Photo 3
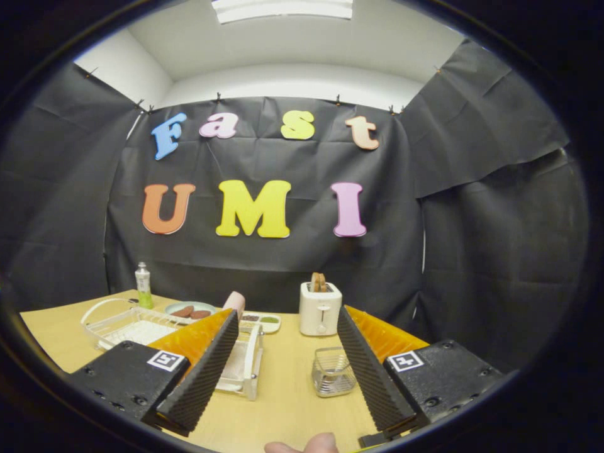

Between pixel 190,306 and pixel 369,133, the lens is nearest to pixel 190,306.
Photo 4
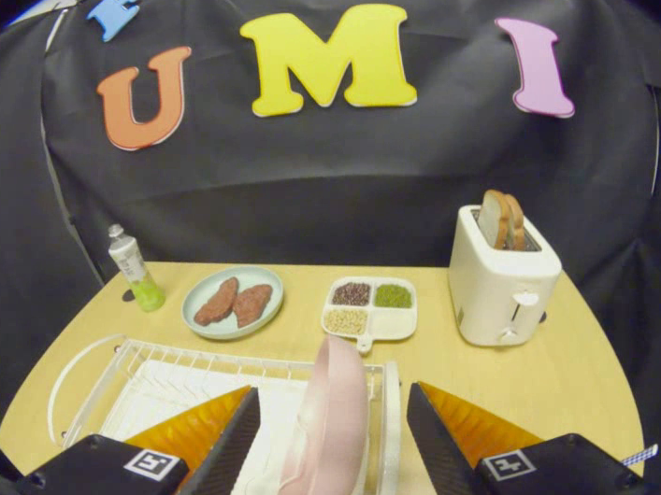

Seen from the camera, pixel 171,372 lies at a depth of 15 inches.
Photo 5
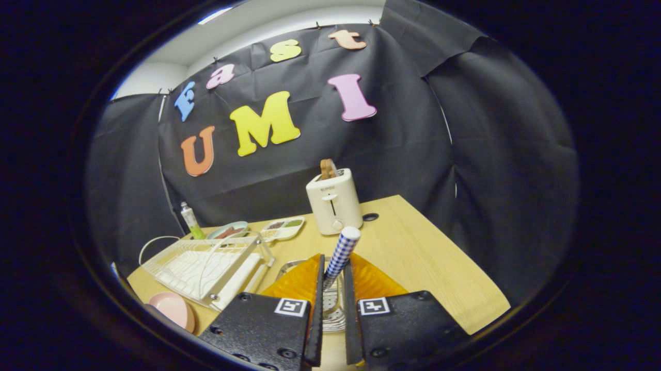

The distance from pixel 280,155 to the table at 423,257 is 28 inches.
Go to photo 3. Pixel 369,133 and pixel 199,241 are 46 inches apart.
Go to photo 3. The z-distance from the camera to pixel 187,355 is 3 inches.
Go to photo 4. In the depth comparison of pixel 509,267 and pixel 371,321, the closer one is pixel 509,267.
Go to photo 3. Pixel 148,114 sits 33 inches from the camera.
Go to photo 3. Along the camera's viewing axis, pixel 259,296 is 33 inches out.
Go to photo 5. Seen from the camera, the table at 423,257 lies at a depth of 10 inches.
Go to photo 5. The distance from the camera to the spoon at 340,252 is 4 inches.
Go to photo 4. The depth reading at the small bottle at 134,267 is 19 inches.
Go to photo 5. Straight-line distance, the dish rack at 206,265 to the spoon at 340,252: 20 inches.
